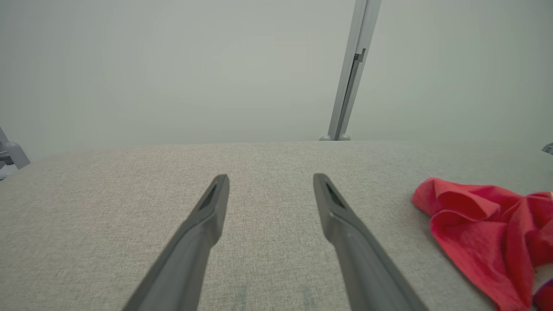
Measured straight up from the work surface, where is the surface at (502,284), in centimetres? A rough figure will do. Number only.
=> 0
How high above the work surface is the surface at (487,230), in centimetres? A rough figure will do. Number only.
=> 3
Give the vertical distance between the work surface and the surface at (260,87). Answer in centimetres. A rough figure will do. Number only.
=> 3
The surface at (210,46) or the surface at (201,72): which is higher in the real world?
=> surface at (210,46)
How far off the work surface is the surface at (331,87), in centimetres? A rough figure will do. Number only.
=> 3
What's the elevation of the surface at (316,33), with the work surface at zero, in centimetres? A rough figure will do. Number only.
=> 17
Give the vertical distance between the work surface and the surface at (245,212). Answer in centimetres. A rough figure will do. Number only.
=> 0
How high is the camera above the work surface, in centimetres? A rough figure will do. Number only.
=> 17
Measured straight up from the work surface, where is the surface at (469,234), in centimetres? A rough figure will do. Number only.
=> 2
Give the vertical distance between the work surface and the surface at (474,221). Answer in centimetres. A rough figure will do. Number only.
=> 3
